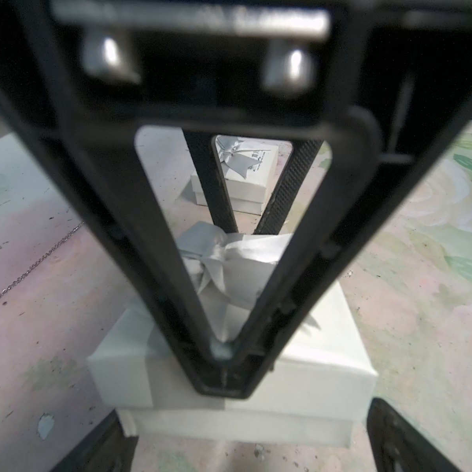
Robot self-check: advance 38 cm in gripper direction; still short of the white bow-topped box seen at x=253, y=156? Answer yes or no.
No

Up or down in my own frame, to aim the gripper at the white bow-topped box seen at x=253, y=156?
Up

